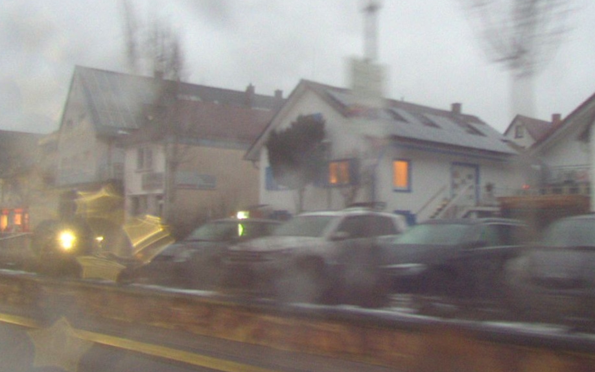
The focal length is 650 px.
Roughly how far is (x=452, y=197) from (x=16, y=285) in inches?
901

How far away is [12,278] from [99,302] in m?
2.89

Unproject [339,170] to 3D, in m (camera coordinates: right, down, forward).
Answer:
(1.87, -0.67, 28.73)

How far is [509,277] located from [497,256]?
0.77ft

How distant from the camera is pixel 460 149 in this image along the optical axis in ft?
101

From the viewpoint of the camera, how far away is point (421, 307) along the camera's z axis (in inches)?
268

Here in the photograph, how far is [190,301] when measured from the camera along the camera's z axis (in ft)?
25.2

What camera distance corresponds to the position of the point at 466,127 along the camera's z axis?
1421 inches

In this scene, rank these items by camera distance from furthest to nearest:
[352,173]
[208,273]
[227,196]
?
[227,196]
[352,173]
[208,273]

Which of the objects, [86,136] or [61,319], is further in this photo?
[86,136]

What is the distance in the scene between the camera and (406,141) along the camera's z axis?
28.1m

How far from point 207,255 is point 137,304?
1.19m

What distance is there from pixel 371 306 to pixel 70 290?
5.22 metres

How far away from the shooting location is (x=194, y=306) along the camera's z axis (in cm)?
771

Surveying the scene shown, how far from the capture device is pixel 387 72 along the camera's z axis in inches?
344

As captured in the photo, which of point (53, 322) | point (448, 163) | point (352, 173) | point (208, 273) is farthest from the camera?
point (448, 163)

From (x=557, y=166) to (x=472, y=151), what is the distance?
7.15m

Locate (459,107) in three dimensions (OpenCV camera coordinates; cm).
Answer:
(939, -442, 3699)

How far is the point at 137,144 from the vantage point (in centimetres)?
4054

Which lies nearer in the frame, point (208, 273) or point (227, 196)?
point (208, 273)

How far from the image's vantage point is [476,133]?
35561mm

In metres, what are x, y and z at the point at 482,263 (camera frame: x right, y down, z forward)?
(1.84, 0.75, 6.29)

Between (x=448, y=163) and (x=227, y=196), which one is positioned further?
(x=227, y=196)
